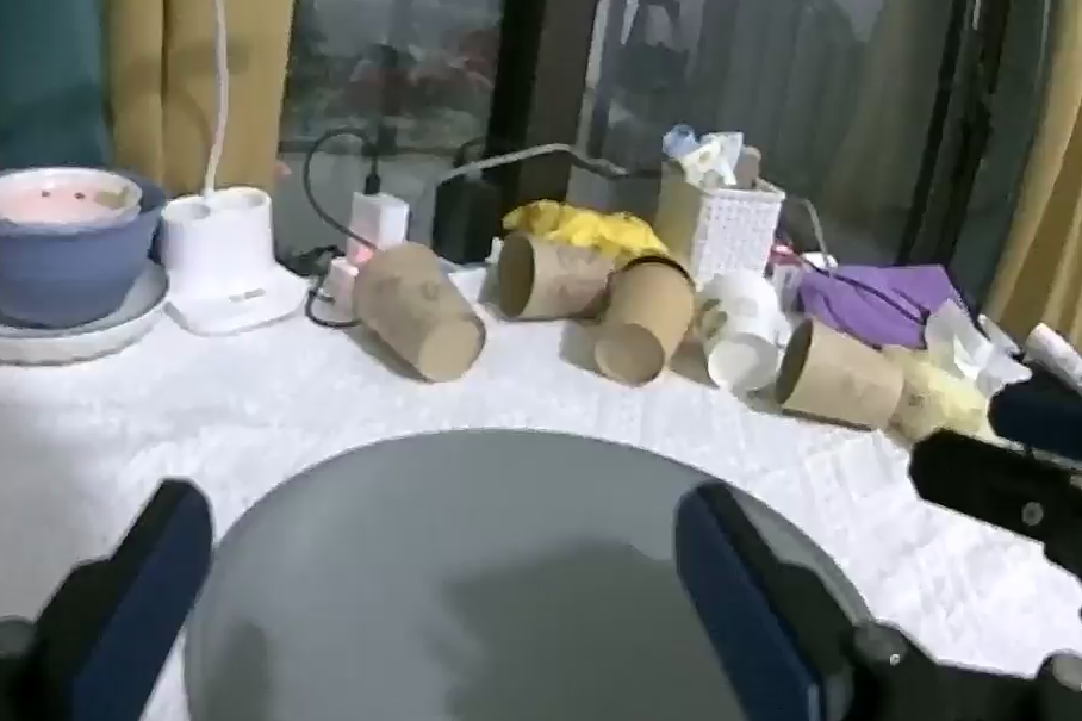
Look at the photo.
Hooking the blue bowl near (28, 273) and towing it leftward across the picture would take it which way, toward the centre or away from the centre?
away from the centre
In standard image pixel coordinates, would the check x(the brown cup near (412, 305)) > x(the white cup near (742, 333)) pass?
no
Would nudging the white cup near (742, 333) rightward in the camera's view give it more room from the brown cup near (412, 305)?
yes
